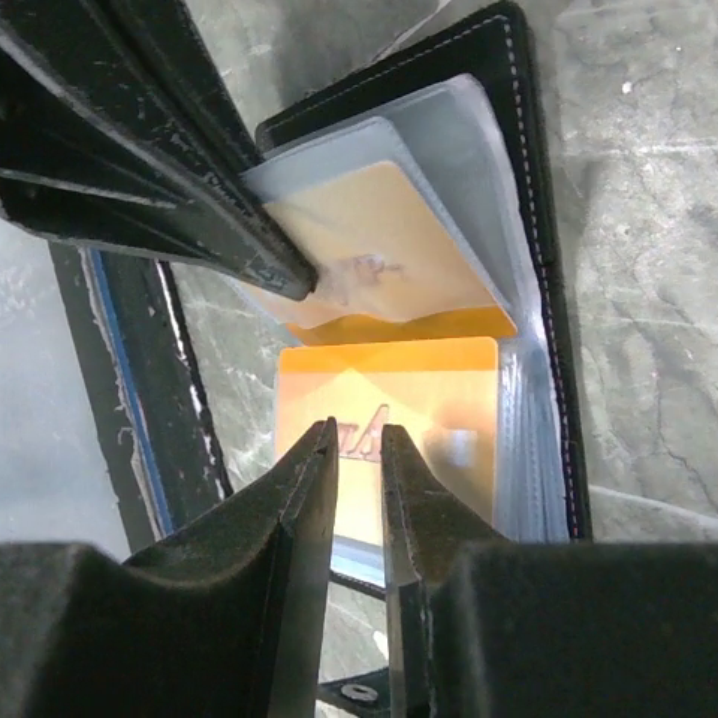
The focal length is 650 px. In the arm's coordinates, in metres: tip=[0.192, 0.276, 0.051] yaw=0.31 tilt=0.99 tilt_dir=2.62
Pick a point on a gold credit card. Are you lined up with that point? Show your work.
Gold credit card: pixel (419, 385)
Where the gripper would land if it went straight down: (422, 417)
Gap right in the image ~ -0.003 m
Gap up in the image ~ 0.008 m
Image right, in the arm's axes = (cos(yaw), sin(yaw)) = (cos(0.31), sin(0.31)) = (0.952, 0.305)
Image up, in the arm's axes = (-sin(yaw), cos(yaw)) = (-0.305, 0.952)
Move = gap right * image right + gap up * image up = -0.003 * (0.952, 0.305) + 0.008 * (-0.305, 0.952) = (-0.005, 0.007) m
New position = tip + move = (0.192, 0.276) + (-0.005, 0.007) = (0.187, 0.283) m
Length of the move = sqrt((-0.005)**2 + 0.007**2) = 0.009 m
Lined up (within 0.02 m)? 0.009 < 0.02, so yes
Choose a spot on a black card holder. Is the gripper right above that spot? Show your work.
Black card holder: pixel (482, 48)
Where the gripper would land if it went straight down: (422, 417)
Gap right in the image ~ 0.008 m
Gap up in the image ~ 0.088 m
Image right, in the arm's axes = (cos(yaw), sin(yaw)) = (cos(0.31), sin(0.31)) = (0.952, 0.305)
Image up, in the arm's axes = (-sin(yaw), cos(yaw)) = (-0.305, 0.952)
Move = gap right * image right + gap up * image up = 0.008 * (0.952, 0.305) + 0.088 * (-0.305, 0.952) = (-0.019, 0.086) m
New position = tip + move = (0.192, 0.276) + (-0.019, 0.086) = (0.173, 0.362) m
Length of the move = sqrt((-0.019)**2 + 0.086**2) = 0.088 m
Lined up (within 0.02 m)? 0.088 >= 0.02, so no
